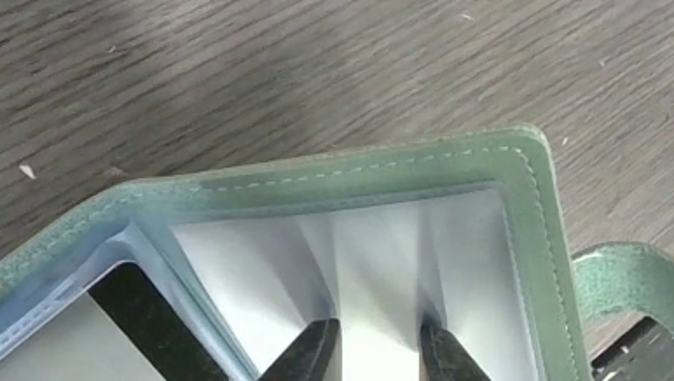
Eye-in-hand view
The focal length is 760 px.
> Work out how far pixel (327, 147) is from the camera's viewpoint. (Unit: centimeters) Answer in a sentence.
The distance between the lens and pixel (327, 147) is 16.6 cm.
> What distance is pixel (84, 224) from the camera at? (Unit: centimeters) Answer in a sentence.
Pixel (84, 224) lies at roughly 13.6 cm from the camera.
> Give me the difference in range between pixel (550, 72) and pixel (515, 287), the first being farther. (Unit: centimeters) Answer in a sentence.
Behind pixel (515, 287), at a greater camera distance, sits pixel (550, 72), by 6.8 cm.
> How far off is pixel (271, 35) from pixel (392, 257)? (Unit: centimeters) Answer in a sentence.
Going straight from pixel (392, 257) to pixel (271, 35) covers 4.9 cm.
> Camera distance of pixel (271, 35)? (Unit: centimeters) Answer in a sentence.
Looking through the camera, pixel (271, 35) is about 14.8 cm away.
